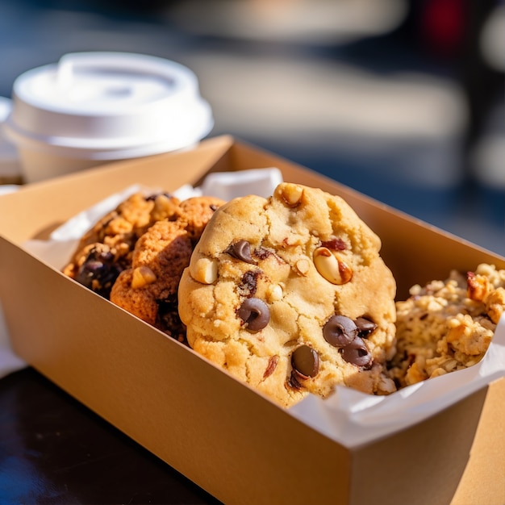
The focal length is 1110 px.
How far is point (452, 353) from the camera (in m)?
0.36
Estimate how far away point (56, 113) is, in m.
0.49
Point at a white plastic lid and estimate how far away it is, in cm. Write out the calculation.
Location: (108, 106)
Edge pixels: (13, 108), (208, 105)
Size in the image = √((208 − 13)² + (108 − 105)²) = 195 px
True size ≈ 8.8 cm
Depth = focal length × true size / size in the image = 1110 × 8.8 / 195 = 50.1 cm
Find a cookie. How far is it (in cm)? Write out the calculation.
Location: (292, 296)
Edge pixels: (208, 225), (394, 385)
Size in the image = √((394 − 208)² + (385 − 225)²) = 245 px
True size ≈ 8.1 cm
Depth = focal length × true size / size in the image = 1110 × 8.1 / 245 = 36.7 cm
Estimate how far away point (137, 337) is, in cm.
35.1
